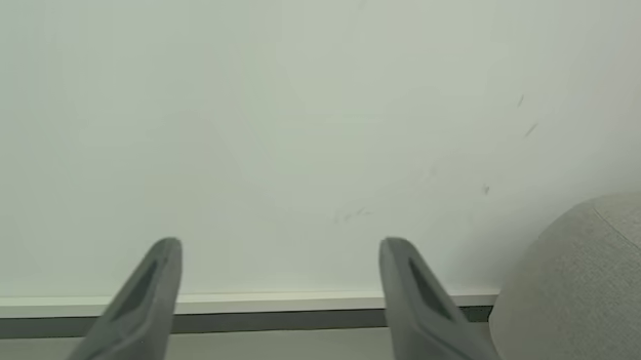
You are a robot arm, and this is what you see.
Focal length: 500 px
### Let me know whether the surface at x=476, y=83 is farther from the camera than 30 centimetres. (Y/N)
Y

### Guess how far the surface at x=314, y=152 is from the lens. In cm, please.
60.3 centimetres

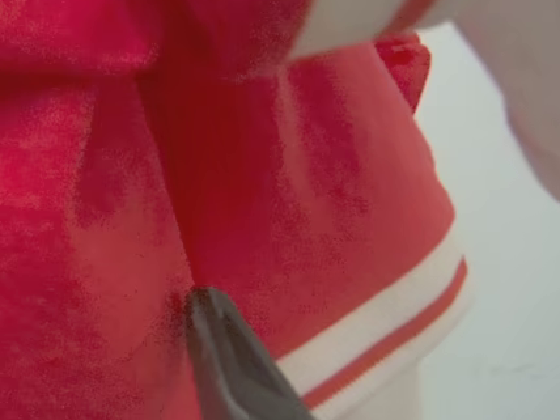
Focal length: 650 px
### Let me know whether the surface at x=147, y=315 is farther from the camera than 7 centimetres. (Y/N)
Y

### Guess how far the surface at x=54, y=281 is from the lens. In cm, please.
8.3 centimetres

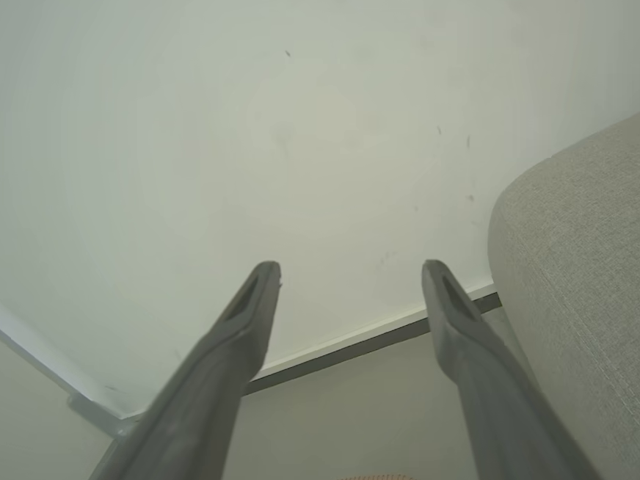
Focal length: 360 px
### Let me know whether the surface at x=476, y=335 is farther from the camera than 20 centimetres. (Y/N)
N

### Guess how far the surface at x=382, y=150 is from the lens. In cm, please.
57.5 centimetres

